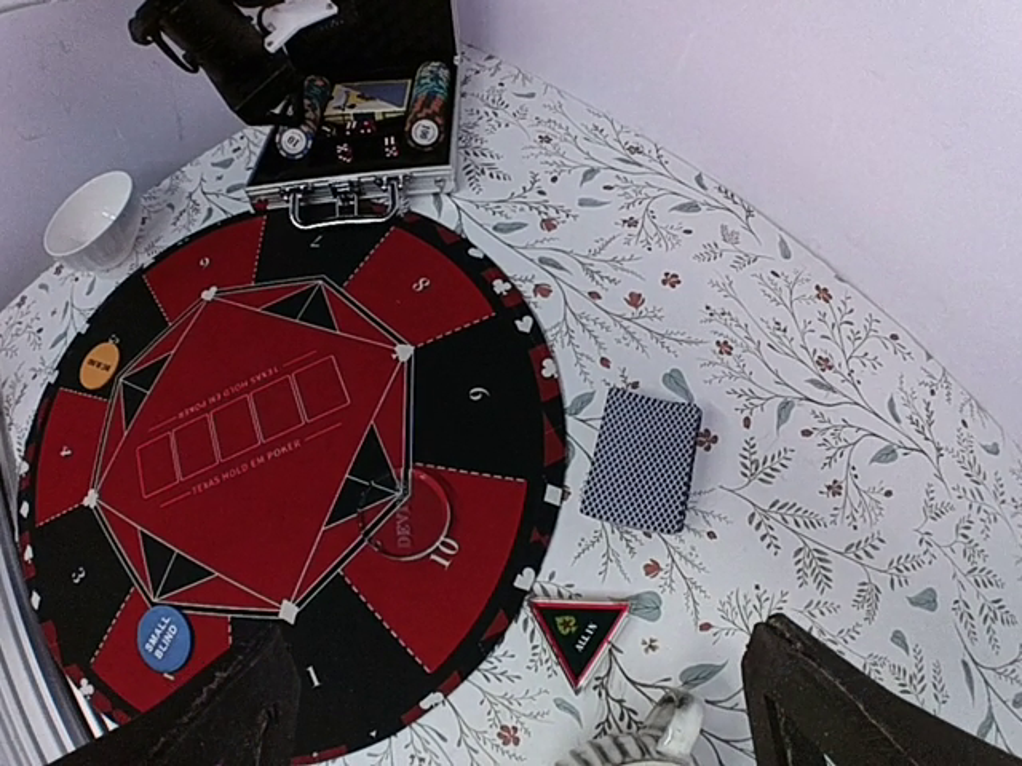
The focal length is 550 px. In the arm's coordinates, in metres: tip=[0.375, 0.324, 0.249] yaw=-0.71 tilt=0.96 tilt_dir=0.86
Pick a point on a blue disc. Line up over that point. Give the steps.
Blue disc: pixel (165, 631)
Going straight down, the gripper lands at: (522, 662)
Offset right in the image: about -0.245 m
Offset up in the image: about 0.000 m
Image right, in the arm's axes = (cos(yaw), sin(yaw)) = (cos(-0.71), sin(-0.71)) = (0.758, -0.652)
Image up, in the arm's axes = (-sin(yaw), cos(yaw)) = (0.652, 0.758)
Move = offset right * image right + offset up * image up = -0.245 * (0.758, -0.652) + 0.000 * (0.652, 0.758) = (-0.186, 0.160) m
Target = tip + move = (0.375, 0.324) + (-0.186, 0.160) = (0.189, 0.484) m
Distance to move = sqrt((-0.186)^2 + 0.160^2) = 0.245 m
Already lined up (within 0.02 m)? 0.245 >= 0.02, so no
